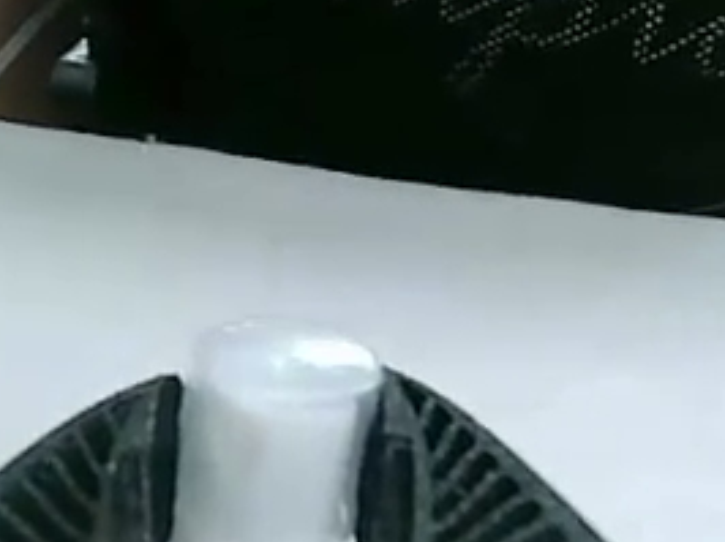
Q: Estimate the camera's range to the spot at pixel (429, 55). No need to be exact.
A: 47 centimeters
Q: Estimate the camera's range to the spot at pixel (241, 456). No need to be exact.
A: 13 centimeters
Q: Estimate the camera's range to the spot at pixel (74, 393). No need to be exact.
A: 31 centimeters
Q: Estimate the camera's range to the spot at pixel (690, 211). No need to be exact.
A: 49 centimeters
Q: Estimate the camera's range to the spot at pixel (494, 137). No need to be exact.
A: 48 centimeters
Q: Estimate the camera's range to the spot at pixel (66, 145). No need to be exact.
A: 39 centimeters
